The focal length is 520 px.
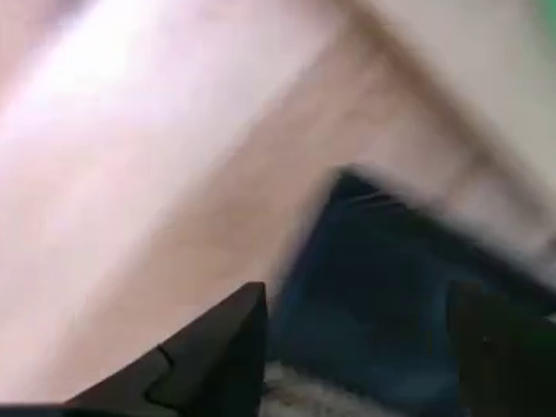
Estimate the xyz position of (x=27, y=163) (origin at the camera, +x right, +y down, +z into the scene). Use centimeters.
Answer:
(-11.1, -2.0, 23.7)

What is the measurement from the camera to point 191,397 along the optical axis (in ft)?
0.200

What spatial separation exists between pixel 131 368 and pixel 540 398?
0.183ft

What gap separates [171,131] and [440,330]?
0.168 meters

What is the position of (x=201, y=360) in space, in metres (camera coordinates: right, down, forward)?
(-0.010, 0.021, 0.070)

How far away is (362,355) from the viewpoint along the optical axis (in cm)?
25.9

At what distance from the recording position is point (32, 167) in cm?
23.7

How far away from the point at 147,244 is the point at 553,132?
0.635ft

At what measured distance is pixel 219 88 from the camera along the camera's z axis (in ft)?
0.791

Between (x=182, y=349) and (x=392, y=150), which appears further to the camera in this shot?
(x=392, y=150)

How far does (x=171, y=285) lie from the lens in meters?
0.250

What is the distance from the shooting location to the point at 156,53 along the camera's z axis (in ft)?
0.776

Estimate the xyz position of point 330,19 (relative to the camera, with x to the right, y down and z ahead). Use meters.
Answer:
(0.025, -0.089, 0.242)

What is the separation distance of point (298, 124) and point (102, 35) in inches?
3.77

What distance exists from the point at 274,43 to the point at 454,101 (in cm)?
8.6

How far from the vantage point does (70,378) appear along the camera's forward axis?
0.249 metres

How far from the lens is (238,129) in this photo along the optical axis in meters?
0.244

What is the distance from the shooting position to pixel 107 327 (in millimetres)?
248

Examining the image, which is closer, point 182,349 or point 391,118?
point 182,349

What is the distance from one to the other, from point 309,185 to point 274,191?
17 mm
